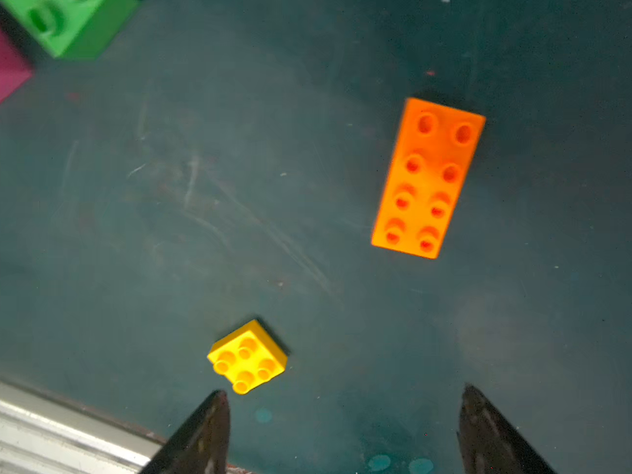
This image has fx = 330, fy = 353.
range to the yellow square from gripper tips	10.2 cm.
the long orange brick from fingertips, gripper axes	Right: 4.1 cm, up: 4.2 cm, forward: 7.4 cm.
